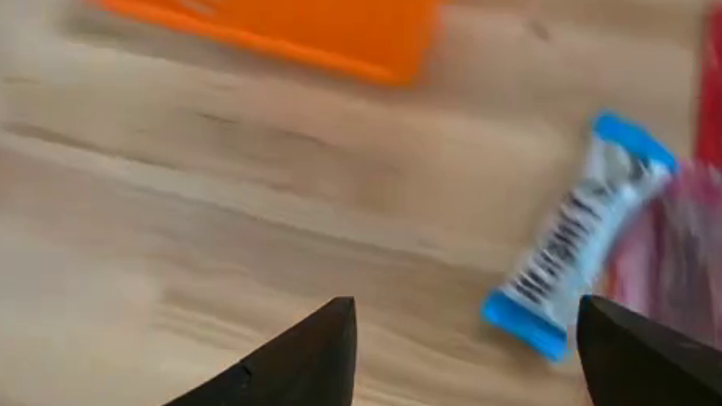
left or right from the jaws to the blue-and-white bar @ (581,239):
right
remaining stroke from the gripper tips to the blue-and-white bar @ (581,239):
7.9 cm
